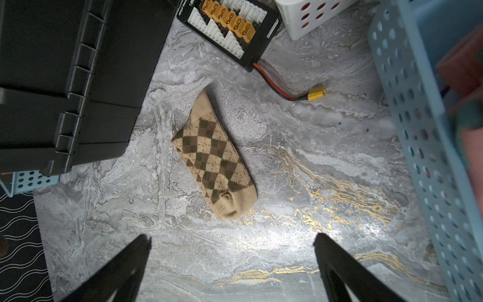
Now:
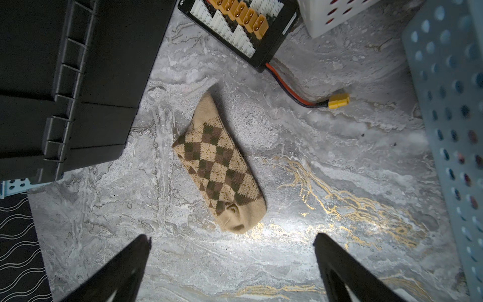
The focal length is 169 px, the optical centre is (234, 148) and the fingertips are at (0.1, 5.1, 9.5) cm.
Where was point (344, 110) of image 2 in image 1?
[323, 101]
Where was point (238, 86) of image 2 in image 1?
[231, 84]
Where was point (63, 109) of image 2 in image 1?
[74, 105]
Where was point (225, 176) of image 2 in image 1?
[219, 166]
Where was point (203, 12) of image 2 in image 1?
[199, 21]
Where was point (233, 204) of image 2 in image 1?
[227, 191]
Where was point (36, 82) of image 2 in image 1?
[51, 81]
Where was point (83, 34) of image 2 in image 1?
[95, 40]
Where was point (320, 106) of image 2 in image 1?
[301, 99]
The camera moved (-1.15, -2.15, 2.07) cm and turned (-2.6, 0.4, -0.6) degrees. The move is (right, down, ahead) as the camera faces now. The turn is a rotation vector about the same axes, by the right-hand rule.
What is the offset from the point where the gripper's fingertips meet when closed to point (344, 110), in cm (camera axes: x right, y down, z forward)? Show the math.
Match in image 1: (323, 101)
Lens distortion: small
Without the rotation = (323, 101) rotated by (2.6, -0.4, 0.6) degrees = (323, 94)
Parallax in x = 323 − 344 = -21 px
Pixels from centre = 323 − 234 = 89 px
Depth = (focal length × move right − pixels from centre × move ahead) ÷ parallax = (169 × (-1.15) − 89 × 2.07) ÷ (-21) = (-194.35 − 184.23) ÷ (-21) = -378.58 ÷ (-21) = 18.0 cm
Right of the camera ≈ 11.8 cm
Down from the camera ≈ -3.8 cm
Offset = (right, down, depth) − fingertips = (11.8, -3.8, 18.0) − (0.1, 5.1, 9.5) = (11.7, -8.9, 8.5) cm
Between the fingers? no
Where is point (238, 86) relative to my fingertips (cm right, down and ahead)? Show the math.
Match in image 1: (231, 84)
Lens distortion: small, but non-square pixels can throw off triangulation
Depth ≈ 22.1 cm
Right of the camera ≈ 0.6 cm
Down from the camera ≈ -7.6 cm
Offset = (right, down, depth) − fingertips = (0.6, -7.6, 22.1) − (0.1, 5.1, 9.5) = (0.5, -12.7, 12.6) cm
Between the fingers? no
